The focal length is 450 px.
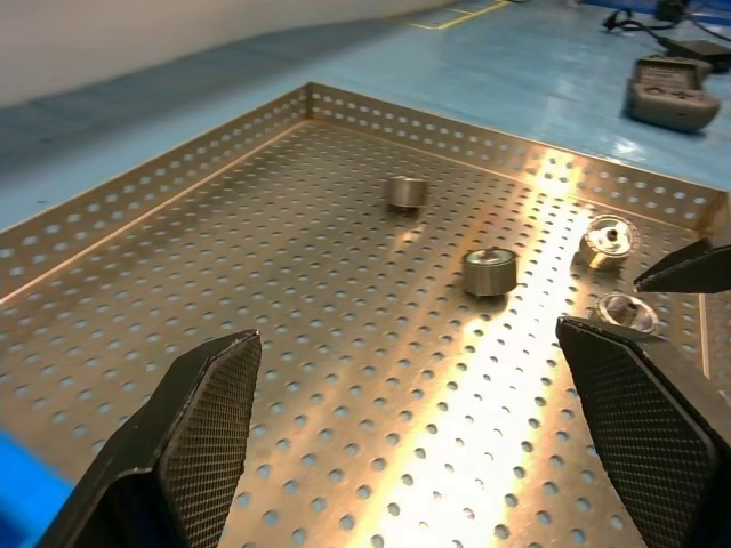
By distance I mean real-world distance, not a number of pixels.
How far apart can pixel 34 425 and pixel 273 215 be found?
21.2 cm

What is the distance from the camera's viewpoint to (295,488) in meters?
0.207

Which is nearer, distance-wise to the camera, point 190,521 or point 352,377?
point 190,521

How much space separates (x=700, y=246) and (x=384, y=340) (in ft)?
0.595

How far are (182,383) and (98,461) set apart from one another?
1.7cm

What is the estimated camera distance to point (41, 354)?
0.252 m

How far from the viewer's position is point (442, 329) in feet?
0.935

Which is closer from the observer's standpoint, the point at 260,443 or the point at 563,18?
the point at 260,443

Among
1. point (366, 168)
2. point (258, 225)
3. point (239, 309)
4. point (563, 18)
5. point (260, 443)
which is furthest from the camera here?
point (563, 18)

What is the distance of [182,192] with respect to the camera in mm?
380

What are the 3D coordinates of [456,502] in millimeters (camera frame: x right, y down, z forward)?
(42, 103, 204)

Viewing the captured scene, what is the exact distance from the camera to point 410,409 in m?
0.241

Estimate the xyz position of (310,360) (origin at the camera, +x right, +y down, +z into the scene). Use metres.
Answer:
(-0.032, 0.047, 0.261)

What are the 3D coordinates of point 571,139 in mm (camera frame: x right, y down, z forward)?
(233, -159, 499)

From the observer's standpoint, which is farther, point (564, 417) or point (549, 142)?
point (549, 142)

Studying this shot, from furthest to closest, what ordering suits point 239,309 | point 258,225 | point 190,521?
point 258,225
point 239,309
point 190,521

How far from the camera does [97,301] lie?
0.285 m

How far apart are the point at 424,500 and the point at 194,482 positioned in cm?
16.2

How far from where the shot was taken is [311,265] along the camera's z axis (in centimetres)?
32.4

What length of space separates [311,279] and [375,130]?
0.763 ft

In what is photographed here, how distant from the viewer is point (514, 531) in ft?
0.649

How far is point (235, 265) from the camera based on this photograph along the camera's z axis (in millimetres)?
319

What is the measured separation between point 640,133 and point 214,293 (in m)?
0.520
